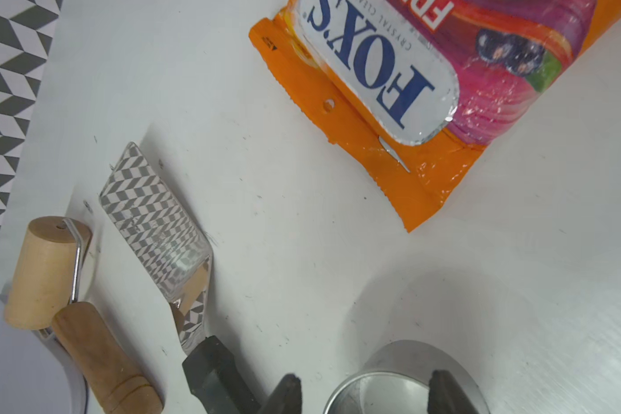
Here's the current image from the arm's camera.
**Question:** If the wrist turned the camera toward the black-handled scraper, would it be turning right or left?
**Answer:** left

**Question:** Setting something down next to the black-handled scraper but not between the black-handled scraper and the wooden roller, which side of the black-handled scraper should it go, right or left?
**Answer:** right

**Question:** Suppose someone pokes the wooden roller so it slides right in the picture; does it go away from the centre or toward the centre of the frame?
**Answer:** toward the centre

